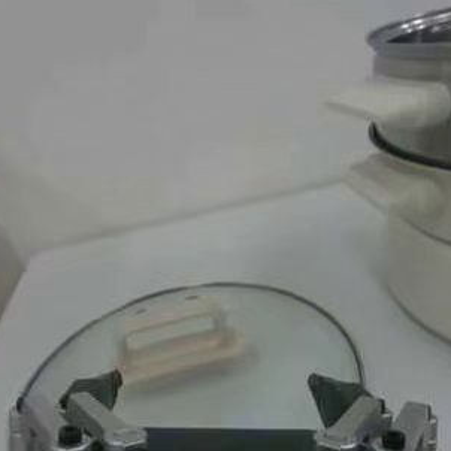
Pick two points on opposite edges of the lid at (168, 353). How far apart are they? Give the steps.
Physical size ≈ 27.4 cm
Opposite edges: (55, 352), (358, 357)
Size in the image = √((358 - 55)² + (357 - 352)²) = 303 px
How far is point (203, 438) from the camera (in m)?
0.161
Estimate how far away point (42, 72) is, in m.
0.617
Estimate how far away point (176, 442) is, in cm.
16.0
